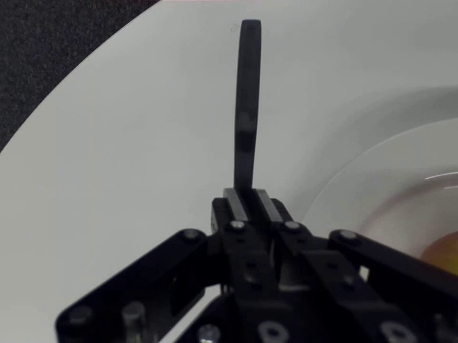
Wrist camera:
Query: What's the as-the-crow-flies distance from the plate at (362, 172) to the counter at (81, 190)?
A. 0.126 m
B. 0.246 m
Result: B. 0.246 m
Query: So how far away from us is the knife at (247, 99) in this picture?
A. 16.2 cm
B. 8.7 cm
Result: A. 16.2 cm
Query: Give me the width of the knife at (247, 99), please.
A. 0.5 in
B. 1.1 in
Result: A. 0.5 in
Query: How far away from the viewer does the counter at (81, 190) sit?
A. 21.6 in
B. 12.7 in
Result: B. 12.7 in
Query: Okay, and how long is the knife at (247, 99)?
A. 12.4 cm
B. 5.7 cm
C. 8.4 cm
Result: C. 8.4 cm
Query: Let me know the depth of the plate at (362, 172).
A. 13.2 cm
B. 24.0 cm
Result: B. 24.0 cm
